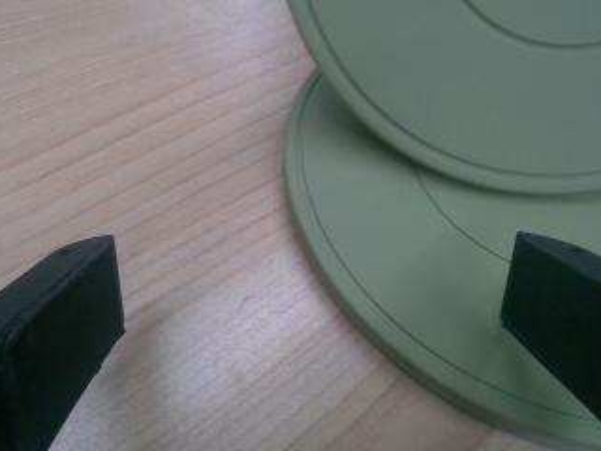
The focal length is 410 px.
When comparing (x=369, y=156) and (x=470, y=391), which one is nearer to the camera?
(x=470, y=391)

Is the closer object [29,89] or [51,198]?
[51,198]

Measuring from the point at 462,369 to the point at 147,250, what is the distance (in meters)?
0.092

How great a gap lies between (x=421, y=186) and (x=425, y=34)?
0.139 feet

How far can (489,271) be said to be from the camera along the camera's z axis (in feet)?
0.370

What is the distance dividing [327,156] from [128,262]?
0.227 ft

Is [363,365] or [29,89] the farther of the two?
[29,89]

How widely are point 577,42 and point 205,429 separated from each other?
0.137 meters

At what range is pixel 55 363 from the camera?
6.4 cm

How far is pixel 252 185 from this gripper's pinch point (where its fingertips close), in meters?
0.034

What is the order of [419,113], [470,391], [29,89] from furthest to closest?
[29,89]
[419,113]
[470,391]

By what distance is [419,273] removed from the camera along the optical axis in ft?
0.372

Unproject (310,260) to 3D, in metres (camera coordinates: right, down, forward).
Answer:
(0.003, 0.010, 0.119)

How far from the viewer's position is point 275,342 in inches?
4.31

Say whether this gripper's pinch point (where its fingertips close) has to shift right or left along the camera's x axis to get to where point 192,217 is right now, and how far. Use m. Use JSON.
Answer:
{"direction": "left", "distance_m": 0.035}

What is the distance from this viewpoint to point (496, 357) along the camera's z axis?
0.105m

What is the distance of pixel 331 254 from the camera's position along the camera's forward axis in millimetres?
115

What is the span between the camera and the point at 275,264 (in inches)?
4.78

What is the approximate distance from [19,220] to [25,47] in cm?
8.3

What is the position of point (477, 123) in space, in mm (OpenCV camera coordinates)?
(51, -29, 121)

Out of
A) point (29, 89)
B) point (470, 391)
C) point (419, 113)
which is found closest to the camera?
point (470, 391)

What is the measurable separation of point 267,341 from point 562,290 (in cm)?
6.8

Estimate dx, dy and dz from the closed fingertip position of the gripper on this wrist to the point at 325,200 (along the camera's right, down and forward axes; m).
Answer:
(0.007, -0.015, 0.009)

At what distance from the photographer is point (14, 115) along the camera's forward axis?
13.8 centimetres

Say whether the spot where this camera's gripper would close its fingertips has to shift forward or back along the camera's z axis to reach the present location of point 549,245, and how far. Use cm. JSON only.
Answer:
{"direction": "back", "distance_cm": 3.2}

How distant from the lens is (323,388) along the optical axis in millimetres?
105

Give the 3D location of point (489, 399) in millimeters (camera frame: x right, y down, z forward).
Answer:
(45, 41, 100)
